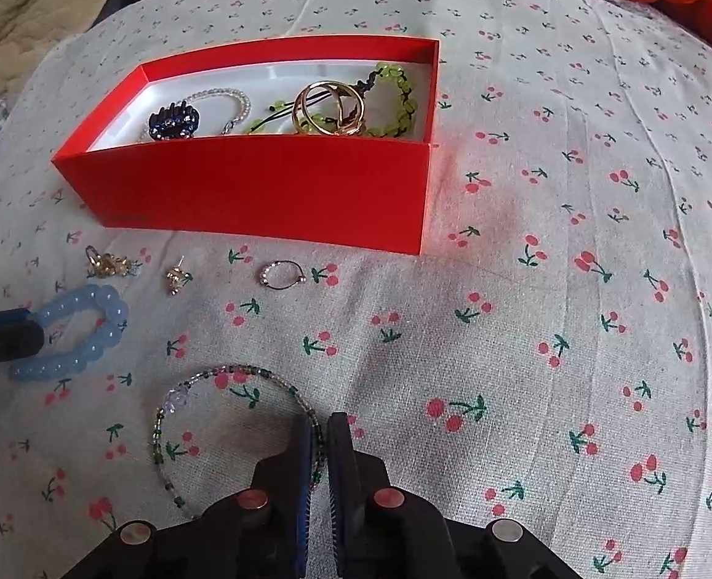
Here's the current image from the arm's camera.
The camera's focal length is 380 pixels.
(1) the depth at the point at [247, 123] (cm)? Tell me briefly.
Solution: From where the picture was taken, the point at [247, 123] is about 15.9 cm away.
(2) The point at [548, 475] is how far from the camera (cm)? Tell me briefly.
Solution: The estimated depth of the point at [548, 475] from the camera is 9.9 cm.
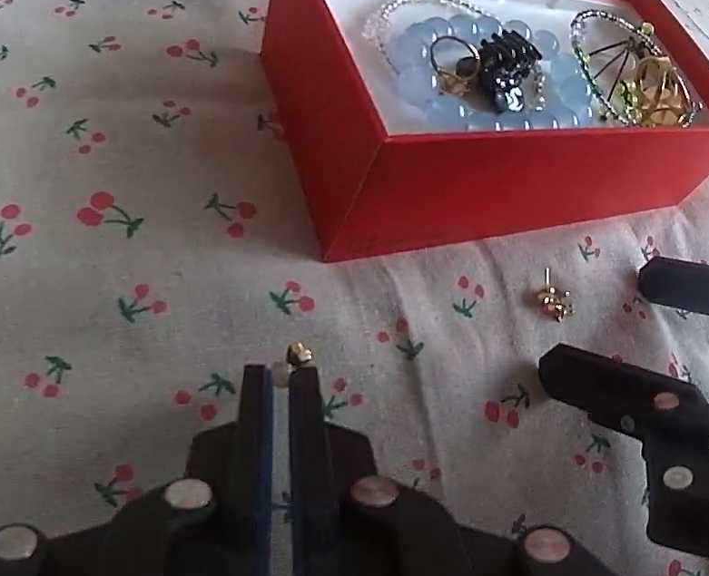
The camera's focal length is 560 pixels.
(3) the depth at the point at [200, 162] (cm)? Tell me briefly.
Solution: From where the picture was taken, the point at [200, 162] is about 16.1 cm away.
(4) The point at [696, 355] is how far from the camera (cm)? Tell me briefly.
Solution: The estimated depth of the point at [696, 355] from the camera is 18.7 cm.
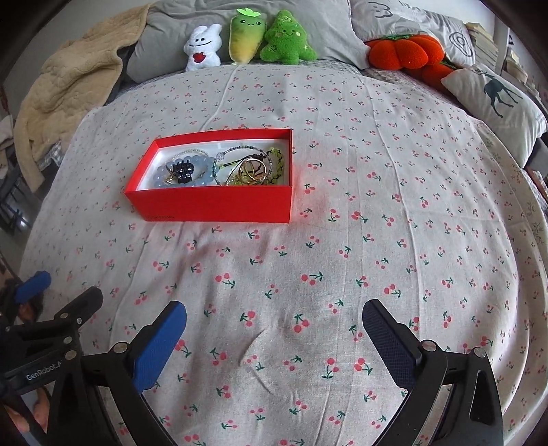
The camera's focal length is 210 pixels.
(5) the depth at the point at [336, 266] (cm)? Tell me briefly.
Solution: From where the picture was taken, the point at [336, 266] is about 18.7 cm away.
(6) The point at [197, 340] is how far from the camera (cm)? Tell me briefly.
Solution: The estimated depth of the point at [197, 340] from the camera is 16.0 cm.
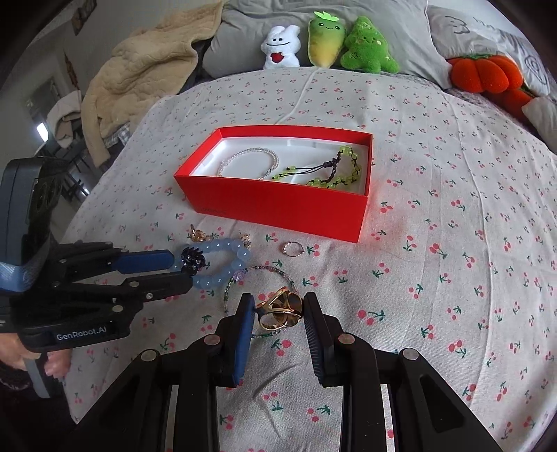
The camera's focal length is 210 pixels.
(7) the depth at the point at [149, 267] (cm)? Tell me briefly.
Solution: From where the picture was taken, the point at [149, 267] is about 16.6 cm away.
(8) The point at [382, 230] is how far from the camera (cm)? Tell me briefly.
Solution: The estimated depth of the point at [382, 230] from the camera is 17.7 cm.
